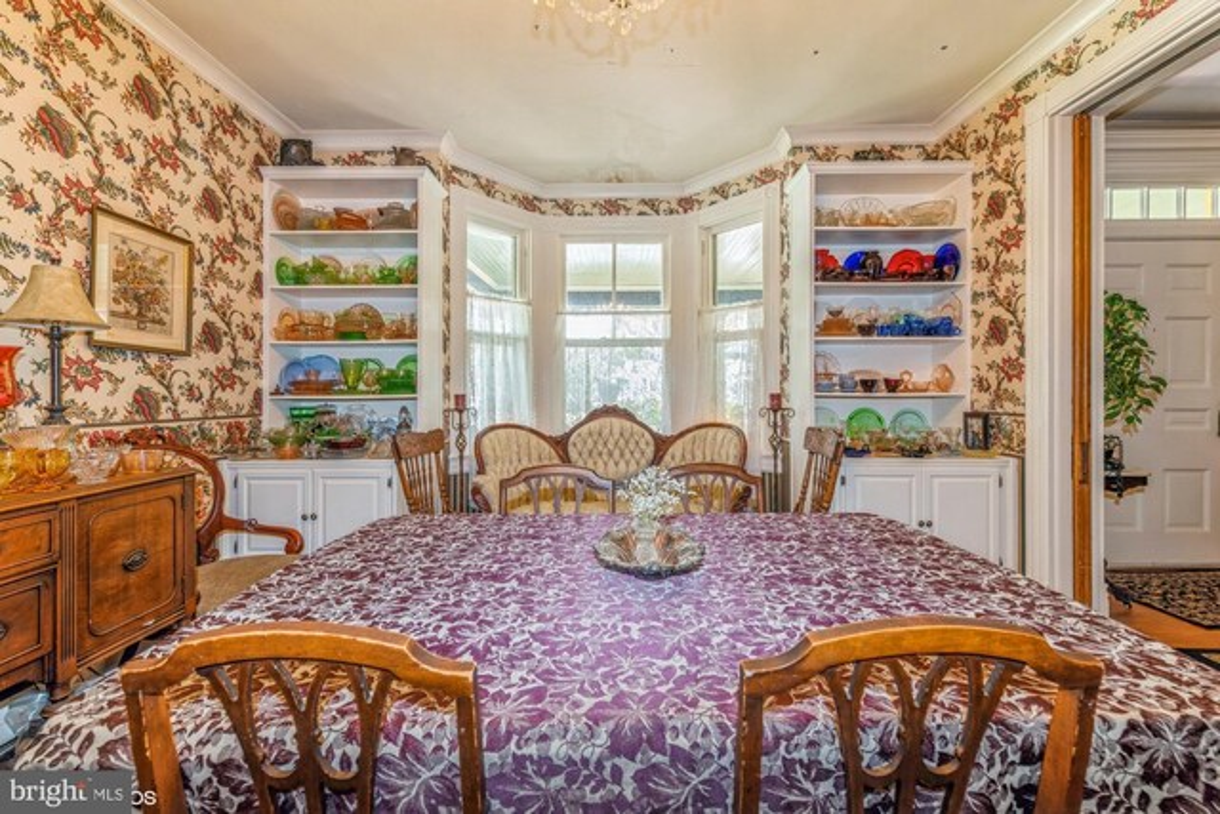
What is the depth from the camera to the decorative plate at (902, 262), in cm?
331.8
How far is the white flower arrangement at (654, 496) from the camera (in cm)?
135.2
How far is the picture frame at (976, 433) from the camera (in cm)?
307.6
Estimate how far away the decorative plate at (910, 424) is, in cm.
344.5
